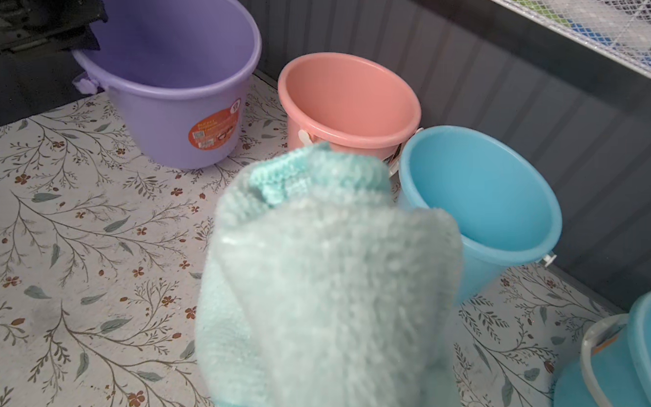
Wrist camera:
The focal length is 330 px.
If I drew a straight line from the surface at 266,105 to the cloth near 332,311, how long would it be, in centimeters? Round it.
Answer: about 73 cm
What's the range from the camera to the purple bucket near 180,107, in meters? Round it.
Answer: about 0.41 m
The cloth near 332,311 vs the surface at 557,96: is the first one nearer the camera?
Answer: yes
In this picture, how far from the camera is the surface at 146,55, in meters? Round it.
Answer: about 0.50 m
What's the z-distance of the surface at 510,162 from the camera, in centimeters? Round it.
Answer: about 46 cm
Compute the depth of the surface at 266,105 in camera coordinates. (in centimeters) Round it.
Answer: about 74 cm
